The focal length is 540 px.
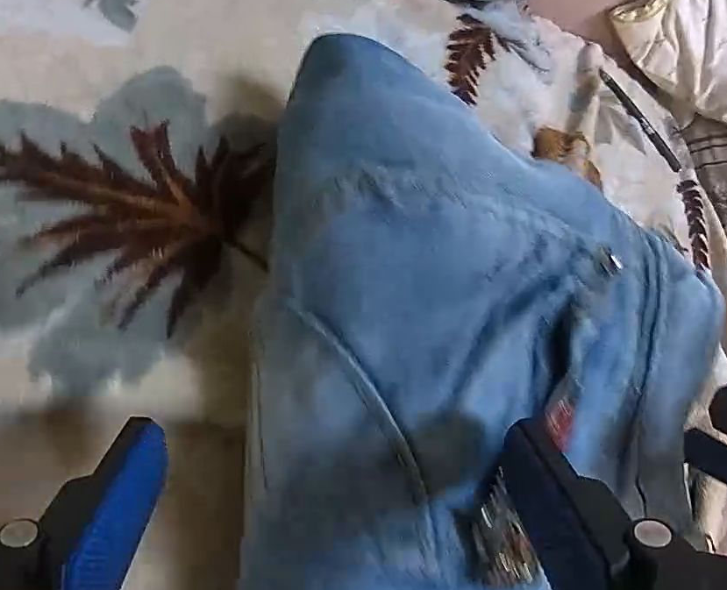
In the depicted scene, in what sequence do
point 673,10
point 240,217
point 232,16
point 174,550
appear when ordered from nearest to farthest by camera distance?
point 174,550 → point 240,217 → point 232,16 → point 673,10

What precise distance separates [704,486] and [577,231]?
283 mm

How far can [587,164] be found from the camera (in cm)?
39.4

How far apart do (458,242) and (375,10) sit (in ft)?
0.772

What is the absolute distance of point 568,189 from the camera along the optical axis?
0.590ft

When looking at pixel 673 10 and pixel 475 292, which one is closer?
pixel 475 292

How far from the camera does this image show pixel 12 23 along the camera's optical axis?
16.7 centimetres

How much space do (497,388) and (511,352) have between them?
1.1 cm

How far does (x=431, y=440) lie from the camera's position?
128mm

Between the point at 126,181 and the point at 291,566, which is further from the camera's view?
the point at 126,181

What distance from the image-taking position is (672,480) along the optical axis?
0.173 m

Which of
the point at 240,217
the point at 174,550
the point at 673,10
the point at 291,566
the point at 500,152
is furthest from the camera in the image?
the point at 673,10

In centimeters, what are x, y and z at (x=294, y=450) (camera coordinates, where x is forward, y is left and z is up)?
(12.6, 1.6, -3.8)

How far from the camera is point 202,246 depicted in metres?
0.185

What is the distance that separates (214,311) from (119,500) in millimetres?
98

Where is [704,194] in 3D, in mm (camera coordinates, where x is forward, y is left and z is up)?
(581, -438, 125)

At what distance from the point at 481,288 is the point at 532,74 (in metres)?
0.325

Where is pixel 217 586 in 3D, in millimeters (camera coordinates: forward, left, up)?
(141, 43, -88)

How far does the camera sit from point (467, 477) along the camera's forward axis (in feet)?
0.423

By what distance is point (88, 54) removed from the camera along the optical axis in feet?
0.606

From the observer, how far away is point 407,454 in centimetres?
12.5

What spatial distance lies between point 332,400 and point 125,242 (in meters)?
0.093

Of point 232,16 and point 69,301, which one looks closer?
point 69,301
